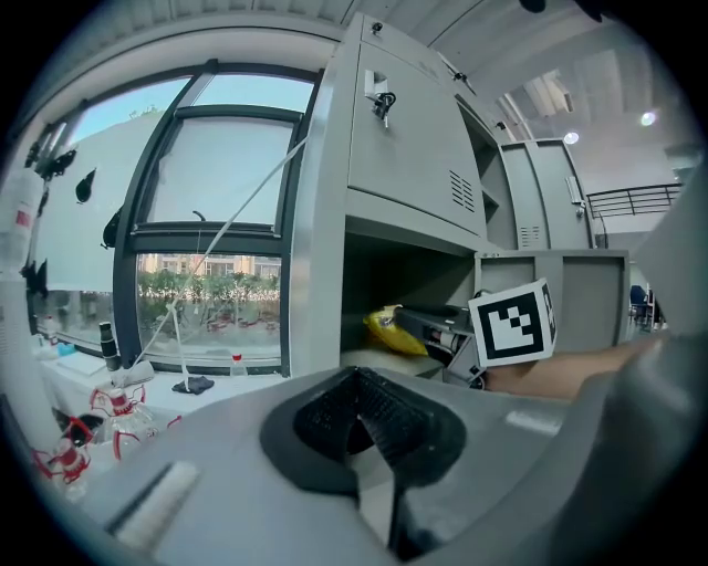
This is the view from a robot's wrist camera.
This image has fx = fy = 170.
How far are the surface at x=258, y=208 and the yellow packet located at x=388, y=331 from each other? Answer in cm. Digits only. 82.7
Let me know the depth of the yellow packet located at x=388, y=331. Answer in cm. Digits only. 25.2
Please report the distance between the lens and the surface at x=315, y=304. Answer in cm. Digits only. 14.0
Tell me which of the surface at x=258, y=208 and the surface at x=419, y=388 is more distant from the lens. surface at x=258, y=208
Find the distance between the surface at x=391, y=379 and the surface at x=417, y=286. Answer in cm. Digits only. 35.1
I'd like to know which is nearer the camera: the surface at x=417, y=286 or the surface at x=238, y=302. surface at x=417, y=286
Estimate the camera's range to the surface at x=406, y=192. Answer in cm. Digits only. 18.0
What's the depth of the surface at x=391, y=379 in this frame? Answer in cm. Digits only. 8.4
